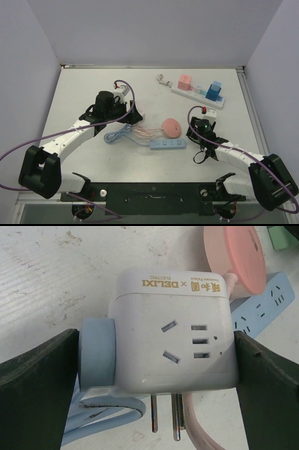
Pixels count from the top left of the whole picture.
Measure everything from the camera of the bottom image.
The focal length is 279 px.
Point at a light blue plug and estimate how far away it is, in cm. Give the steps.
Position in the image: (97, 355)
Edge pixels: (97, 318), (97, 387)
Apparent span = 387 - 318 = 69 px
Actual span ~ 3.0 cm
Depth = focal length * actual span / apparent span = 279 * 3.0 / 69 = 12.1 cm
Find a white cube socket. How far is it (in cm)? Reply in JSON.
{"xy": [170, 332], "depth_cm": 12.2}
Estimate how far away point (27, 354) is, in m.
0.107
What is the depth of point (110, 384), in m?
0.120
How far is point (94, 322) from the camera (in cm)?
12.5
